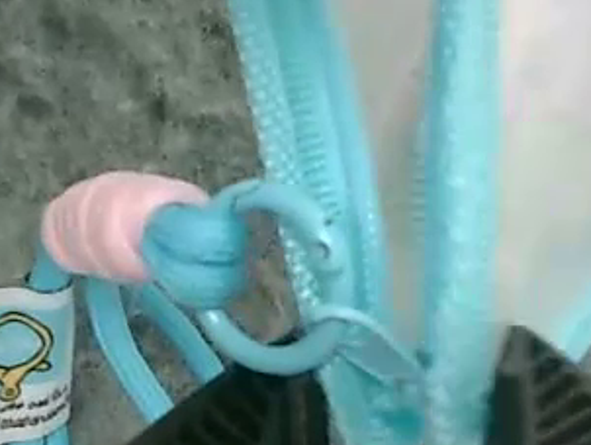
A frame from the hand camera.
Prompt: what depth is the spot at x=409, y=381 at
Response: 12.9 cm.

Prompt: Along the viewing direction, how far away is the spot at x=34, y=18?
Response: 18.7 cm.

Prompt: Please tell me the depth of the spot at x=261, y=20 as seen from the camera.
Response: 11.7 cm.

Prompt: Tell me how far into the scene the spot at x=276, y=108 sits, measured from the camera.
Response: 12.0 cm.

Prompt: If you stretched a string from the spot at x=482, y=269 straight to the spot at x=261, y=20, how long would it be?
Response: 4.6 cm.

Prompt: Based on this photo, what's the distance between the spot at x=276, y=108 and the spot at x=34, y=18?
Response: 8.7 cm.

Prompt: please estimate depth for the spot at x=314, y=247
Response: 12.2 cm.

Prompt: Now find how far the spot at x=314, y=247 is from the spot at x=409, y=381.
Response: 2.5 cm.

